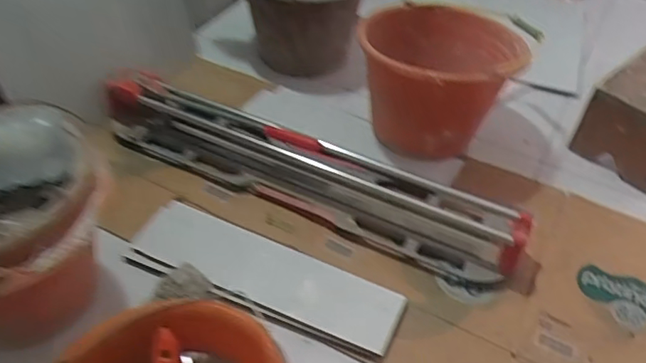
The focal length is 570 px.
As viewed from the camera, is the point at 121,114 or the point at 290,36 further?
the point at 290,36

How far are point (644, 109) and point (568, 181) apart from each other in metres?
0.174

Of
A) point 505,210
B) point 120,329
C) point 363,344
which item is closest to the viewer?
point 120,329

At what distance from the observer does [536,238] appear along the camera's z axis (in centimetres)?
92.7

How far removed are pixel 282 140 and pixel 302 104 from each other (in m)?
0.197

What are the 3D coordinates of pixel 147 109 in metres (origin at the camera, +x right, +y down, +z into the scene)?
(-0.315, -0.128, 1.017)

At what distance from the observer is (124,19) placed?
1.497 metres

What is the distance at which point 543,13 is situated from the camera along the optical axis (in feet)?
4.824

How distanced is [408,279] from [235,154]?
1.206ft

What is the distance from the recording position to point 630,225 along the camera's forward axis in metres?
0.954

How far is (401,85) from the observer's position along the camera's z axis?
34.62 inches

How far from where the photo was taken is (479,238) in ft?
2.903

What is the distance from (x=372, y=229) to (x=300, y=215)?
0.390 feet

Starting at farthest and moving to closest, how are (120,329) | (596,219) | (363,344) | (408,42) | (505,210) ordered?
(408,42) > (596,219) > (505,210) > (363,344) > (120,329)

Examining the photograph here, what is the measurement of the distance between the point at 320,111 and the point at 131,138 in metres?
0.362

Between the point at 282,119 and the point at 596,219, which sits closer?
the point at 596,219

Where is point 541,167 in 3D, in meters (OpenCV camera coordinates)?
(0.405, -0.026, 1.049)

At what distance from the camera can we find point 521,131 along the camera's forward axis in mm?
1120

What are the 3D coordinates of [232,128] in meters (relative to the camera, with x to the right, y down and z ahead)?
(-0.160, -0.094, 1.000)

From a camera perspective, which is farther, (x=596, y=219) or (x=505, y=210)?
(x=596, y=219)

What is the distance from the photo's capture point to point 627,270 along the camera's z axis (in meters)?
0.886

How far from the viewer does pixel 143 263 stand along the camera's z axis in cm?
84.5

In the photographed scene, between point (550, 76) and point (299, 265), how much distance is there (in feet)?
3.023
